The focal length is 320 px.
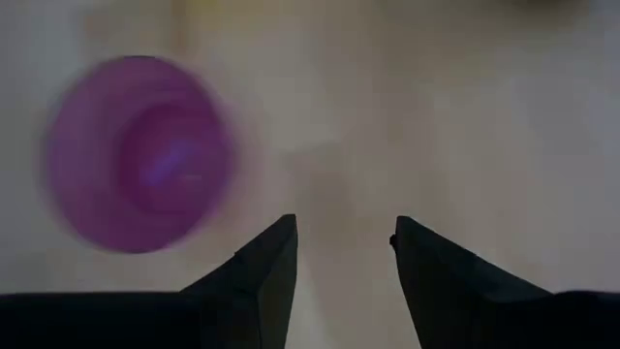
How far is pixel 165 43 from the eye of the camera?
0.771 ft

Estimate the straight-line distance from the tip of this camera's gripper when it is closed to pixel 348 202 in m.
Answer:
0.12

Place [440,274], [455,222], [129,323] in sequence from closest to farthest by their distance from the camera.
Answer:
1. [129,323]
2. [440,274]
3. [455,222]

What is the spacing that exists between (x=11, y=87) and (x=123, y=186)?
0.12 m

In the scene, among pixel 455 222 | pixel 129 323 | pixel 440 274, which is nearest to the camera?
pixel 129 323

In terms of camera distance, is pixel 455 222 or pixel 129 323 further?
pixel 455 222

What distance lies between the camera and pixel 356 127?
22.4 centimetres

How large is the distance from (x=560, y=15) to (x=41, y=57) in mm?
384

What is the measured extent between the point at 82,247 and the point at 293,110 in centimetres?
18.7

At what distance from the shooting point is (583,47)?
217 millimetres

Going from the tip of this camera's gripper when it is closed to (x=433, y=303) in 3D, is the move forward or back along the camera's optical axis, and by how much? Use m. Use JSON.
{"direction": "back", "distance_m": 0.034}

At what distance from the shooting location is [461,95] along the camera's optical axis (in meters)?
0.22

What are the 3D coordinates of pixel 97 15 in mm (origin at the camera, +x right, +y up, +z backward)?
(-165, 123, -239)

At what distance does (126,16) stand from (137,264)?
187 mm

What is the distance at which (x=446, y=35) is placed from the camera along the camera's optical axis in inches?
8.76

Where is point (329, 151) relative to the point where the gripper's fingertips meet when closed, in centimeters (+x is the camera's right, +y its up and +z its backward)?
(0.2, 3.6, -11.5)

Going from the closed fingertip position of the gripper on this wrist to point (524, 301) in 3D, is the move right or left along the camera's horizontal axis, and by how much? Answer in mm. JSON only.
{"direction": "right", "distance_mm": 22}

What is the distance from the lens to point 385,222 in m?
0.22

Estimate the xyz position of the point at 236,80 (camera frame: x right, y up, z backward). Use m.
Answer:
(-0.055, 0.070, -0.230)

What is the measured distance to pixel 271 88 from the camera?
0.750 feet

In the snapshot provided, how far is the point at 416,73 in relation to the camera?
0.22 metres

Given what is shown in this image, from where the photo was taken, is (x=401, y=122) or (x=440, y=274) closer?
(x=440, y=274)

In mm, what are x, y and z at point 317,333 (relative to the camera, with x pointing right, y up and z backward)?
(4, -111, -221)

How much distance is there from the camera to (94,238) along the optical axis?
0.607 feet

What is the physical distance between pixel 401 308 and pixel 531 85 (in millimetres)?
180

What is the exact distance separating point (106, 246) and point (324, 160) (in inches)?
5.75
